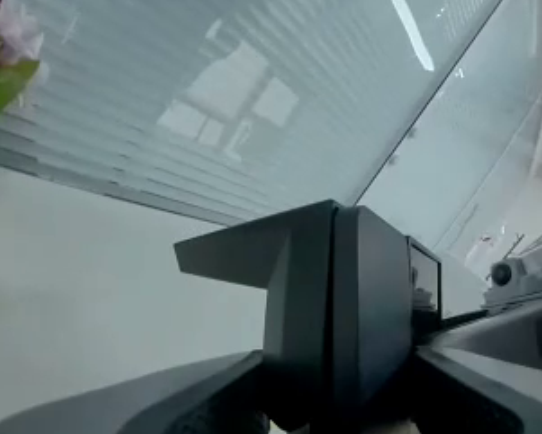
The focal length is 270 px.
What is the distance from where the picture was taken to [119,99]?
0.362 m

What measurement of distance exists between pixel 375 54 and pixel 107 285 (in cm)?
62.9

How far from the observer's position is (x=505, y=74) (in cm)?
81.2

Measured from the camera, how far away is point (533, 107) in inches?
47.90

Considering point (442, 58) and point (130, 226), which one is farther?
point (442, 58)

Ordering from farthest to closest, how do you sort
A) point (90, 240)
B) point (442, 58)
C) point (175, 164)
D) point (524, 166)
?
point (524, 166) > point (442, 58) > point (175, 164) > point (90, 240)

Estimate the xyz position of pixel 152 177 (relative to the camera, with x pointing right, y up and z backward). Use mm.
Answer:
(-201, 66, -460)

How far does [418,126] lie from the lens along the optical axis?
0.728m

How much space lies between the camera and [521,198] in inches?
96.71

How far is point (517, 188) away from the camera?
7.525 feet

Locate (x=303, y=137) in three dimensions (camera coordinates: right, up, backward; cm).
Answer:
(6.4, 16.8, -56.2)

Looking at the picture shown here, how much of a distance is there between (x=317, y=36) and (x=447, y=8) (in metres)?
0.417

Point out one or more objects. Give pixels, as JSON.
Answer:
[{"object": "telephone", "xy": [348, 294]}]

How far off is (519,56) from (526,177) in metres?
2.568

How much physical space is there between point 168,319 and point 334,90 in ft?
1.656

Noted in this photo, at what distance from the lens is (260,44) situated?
404 mm

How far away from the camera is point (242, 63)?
0.413 meters

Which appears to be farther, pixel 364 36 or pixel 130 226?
pixel 364 36
